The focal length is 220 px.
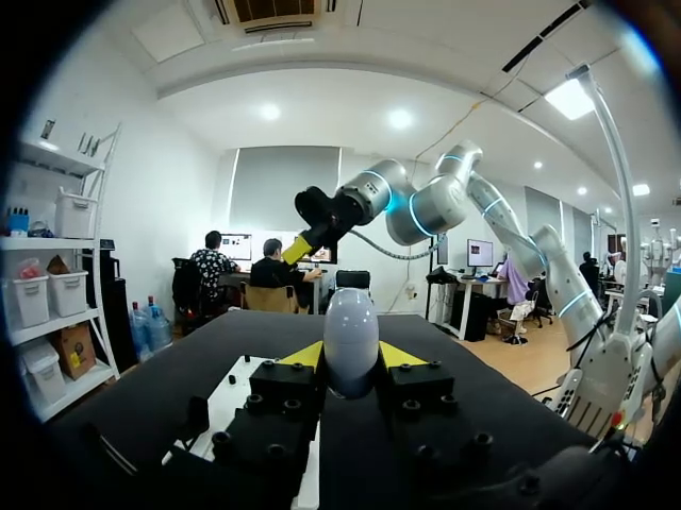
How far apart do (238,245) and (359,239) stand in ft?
5.178

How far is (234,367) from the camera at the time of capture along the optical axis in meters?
0.323

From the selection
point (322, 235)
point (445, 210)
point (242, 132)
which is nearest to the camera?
point (322, 235)

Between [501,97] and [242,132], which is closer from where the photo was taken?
[501,97]

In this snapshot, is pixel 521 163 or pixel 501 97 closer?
pixel 501 97

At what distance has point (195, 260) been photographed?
1857 mm

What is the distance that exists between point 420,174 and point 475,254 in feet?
4.762

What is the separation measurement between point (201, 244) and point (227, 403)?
9.967 feet

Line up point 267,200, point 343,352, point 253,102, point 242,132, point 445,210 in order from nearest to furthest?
1. point 343,352
2. point 445,210
3. point 253,102
4. point 242,132
5. point 267,200

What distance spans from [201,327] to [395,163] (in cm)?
65.8

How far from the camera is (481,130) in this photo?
1.965 m

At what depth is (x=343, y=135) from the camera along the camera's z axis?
259.8 cm

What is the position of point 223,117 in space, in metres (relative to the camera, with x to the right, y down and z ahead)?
(-1.460, -1.636, 1.891)

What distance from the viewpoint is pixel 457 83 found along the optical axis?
1.390 meters

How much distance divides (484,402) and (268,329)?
52.8 cm

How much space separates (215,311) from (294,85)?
234.3 cm

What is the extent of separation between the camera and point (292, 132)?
97.93 inches

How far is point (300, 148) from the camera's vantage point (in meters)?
2.918

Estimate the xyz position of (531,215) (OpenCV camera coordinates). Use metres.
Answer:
(3.408, -0.834, 3.159)

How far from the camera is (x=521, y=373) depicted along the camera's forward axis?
4.004ft

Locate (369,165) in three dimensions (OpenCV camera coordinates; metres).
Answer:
(0.270, -1.347, 3.006)

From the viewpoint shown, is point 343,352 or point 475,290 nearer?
point 343,352

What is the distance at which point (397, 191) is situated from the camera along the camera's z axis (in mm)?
467
